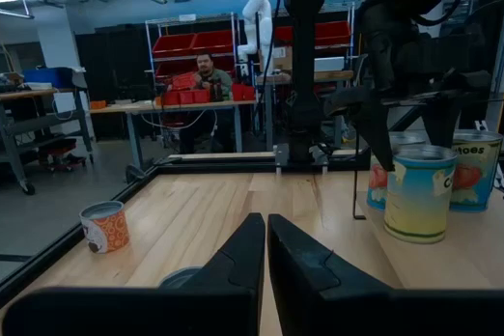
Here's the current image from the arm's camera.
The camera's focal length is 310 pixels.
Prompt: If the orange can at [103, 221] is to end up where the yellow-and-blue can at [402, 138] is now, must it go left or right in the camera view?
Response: right

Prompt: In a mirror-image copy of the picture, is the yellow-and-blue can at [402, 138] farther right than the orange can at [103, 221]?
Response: no

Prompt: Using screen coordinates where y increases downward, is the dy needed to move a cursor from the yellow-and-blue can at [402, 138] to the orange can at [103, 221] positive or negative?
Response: positive

